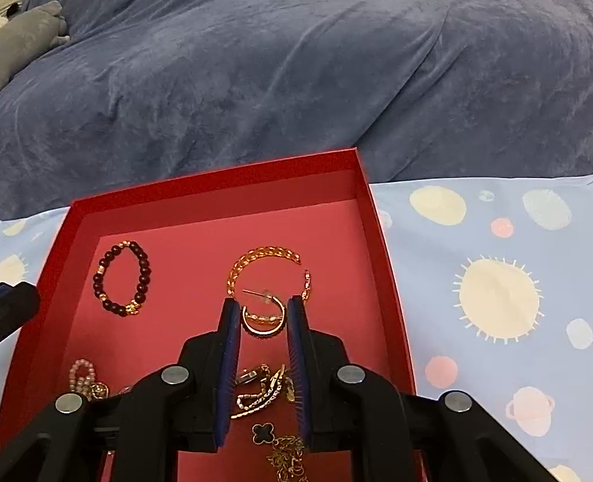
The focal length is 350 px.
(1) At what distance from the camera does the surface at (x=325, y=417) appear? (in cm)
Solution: Approximately 7.4 cm.
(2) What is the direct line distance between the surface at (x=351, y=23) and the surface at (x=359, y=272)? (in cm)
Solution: Approximately 54.4 cm.
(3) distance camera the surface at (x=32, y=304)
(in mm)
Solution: Approximately 140 mm.
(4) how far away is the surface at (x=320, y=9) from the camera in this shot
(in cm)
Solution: Approximately 59.7 cm.
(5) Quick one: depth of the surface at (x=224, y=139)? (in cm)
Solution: Approximately 69.2 cm.
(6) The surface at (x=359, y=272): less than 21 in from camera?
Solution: Yes.
